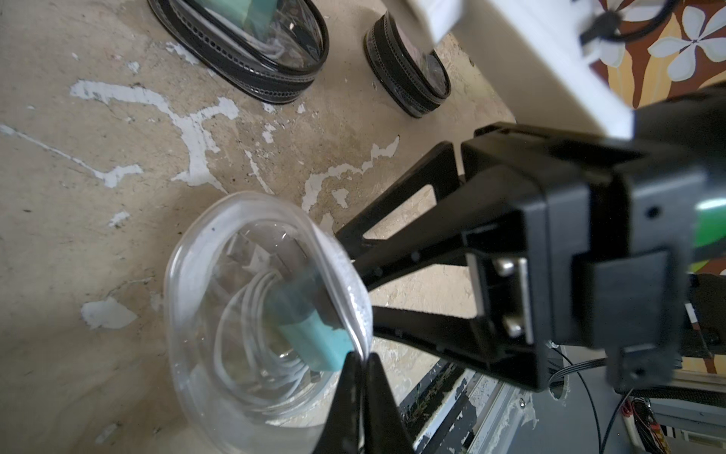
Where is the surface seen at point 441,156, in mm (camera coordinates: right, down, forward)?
(40, -32, 127)

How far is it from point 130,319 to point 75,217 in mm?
47

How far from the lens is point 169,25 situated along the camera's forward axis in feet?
0.46

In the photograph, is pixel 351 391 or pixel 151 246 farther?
pixel 151 246

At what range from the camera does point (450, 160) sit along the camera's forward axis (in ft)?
0.42

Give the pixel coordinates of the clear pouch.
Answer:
[196, 283]

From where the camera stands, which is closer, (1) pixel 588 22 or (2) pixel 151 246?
(1) pixel 588 22

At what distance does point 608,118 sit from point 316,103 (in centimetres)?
18.3

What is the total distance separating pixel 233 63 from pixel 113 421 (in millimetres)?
167

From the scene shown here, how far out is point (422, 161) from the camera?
5.23 inches

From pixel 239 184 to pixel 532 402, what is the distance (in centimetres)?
38.3

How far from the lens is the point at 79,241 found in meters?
0.11

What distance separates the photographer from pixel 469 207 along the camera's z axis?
69 millimetres

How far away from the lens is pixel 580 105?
0.232 ft

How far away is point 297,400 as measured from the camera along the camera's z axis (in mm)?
131

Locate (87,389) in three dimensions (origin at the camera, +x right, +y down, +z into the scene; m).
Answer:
(-0.107, 0.061, 0.100)

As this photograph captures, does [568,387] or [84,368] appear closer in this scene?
[84,368]

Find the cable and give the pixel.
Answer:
(243, 314)

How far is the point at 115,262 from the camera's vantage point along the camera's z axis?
4.42 inches
